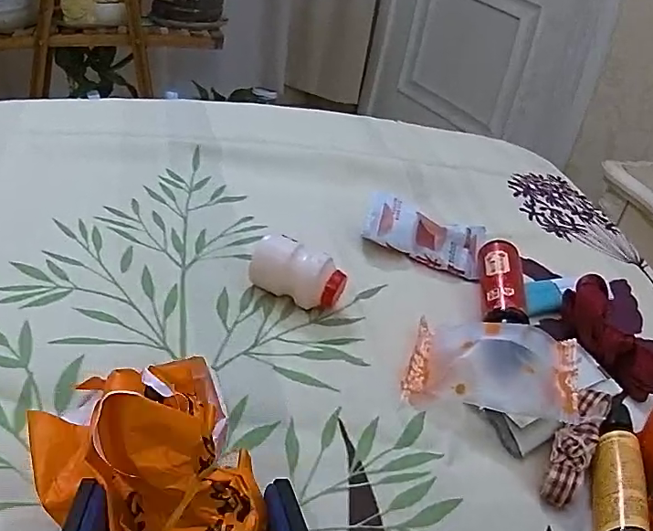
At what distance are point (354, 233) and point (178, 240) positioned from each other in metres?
0.10

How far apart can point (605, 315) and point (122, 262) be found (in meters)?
0.24

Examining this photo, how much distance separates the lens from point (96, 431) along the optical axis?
0.322 feet

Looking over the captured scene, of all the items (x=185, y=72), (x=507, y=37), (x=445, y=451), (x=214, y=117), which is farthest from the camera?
(x=185, y=72)

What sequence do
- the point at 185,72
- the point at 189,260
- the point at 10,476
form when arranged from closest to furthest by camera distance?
the point at 10,476
the point at 189,260
the point at 185,72

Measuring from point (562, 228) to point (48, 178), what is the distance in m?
0.34

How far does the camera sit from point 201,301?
0.771ft

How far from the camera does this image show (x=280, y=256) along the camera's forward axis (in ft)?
0.79

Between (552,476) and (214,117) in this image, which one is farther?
(214,117)

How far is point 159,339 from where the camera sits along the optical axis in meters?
0.21

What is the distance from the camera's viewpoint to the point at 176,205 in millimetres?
294

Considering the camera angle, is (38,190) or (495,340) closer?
(495,340)

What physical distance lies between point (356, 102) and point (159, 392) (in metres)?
2.26

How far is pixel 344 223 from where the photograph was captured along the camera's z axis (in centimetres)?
31.3

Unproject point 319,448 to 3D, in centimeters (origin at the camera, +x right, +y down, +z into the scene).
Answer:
(-0.1, 6.3, 18.9)

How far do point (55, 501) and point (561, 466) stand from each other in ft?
0.58

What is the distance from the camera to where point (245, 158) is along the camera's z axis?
1.153ft

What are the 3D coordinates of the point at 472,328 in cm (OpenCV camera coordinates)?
(6.2, 2.4, 23.2)

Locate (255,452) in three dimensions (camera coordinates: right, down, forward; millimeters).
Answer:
(-23, 62, 180)

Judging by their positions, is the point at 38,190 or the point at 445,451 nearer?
the point at 445,451

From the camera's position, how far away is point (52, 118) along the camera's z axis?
358 mm

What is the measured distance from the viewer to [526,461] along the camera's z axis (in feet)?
0.68

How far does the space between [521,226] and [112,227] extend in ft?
0.85
